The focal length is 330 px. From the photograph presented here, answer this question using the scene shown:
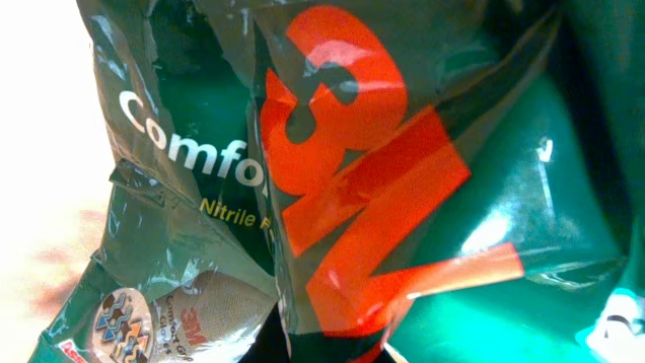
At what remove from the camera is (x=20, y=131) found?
17.7 centimetres

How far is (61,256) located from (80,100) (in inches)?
10.26

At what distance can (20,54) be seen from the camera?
0.141 m

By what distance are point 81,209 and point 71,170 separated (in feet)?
0.235

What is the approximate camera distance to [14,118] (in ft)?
0.550

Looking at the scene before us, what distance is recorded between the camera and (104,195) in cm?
28.7

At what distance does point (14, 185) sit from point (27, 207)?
38mm

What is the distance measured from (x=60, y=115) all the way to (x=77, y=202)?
122 mm

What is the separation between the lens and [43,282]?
38.9 centimetres

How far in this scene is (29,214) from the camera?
0.825 feet

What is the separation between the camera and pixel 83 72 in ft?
0.545

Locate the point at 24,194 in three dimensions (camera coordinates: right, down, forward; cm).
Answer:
(-20.8, 0.9, 22.5)

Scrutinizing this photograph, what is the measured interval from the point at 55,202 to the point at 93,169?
46mm

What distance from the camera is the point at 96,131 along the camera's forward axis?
0.692ft

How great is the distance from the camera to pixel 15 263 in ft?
1.016

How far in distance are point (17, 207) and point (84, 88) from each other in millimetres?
130

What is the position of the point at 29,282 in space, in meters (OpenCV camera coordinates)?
(-0.333, 0.115, 0.367)

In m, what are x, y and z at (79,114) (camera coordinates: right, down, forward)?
(-0.143, -0.040, 0.190)
